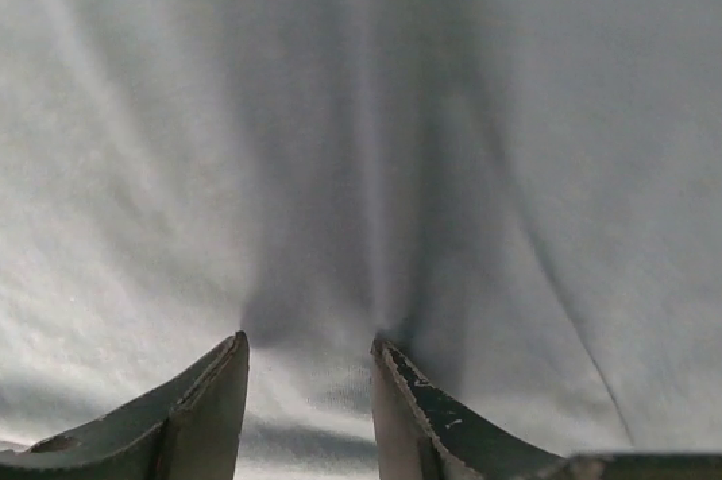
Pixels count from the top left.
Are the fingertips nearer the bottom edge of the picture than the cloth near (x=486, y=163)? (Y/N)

Y.

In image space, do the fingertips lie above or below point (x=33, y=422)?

In the photo, the fingertips are above point (x=33, y=422).

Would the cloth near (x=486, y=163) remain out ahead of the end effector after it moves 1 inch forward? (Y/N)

N

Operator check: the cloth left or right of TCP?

Pretty sure it's right.

